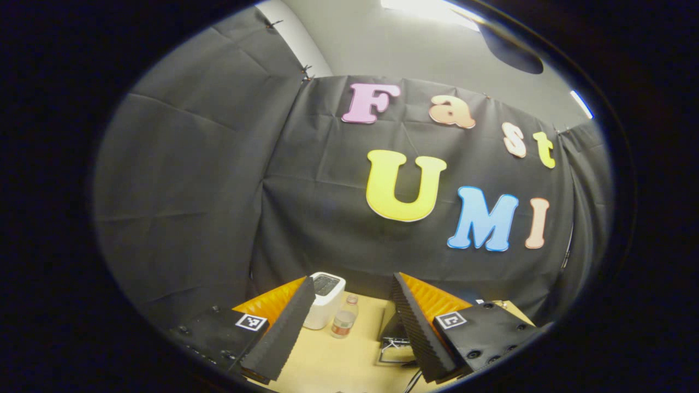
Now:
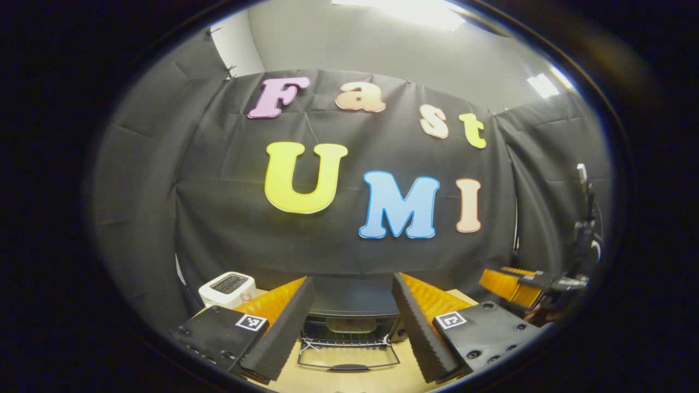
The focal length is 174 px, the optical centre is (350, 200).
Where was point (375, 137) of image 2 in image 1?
[467, 153]
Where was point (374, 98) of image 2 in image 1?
[464, 114]
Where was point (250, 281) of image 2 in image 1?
[342, 283]
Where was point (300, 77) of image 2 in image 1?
[388, 85]
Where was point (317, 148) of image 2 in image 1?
[418, 160]
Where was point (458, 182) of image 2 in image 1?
[532, 201]
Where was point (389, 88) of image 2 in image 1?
[473, 104]
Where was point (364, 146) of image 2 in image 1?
[458, 161]
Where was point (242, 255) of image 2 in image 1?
[330, 256]
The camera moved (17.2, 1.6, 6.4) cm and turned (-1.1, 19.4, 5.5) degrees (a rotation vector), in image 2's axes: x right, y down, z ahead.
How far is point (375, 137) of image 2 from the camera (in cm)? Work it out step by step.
In image 1: (467, 153)
Lens distortion: too large to triangulate
Depth ~ 76.2 cm
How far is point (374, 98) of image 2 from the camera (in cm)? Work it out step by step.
In image 1: (464, 114)
Lens distortion: too large to triangulate
Depth ~ 79.5 cm
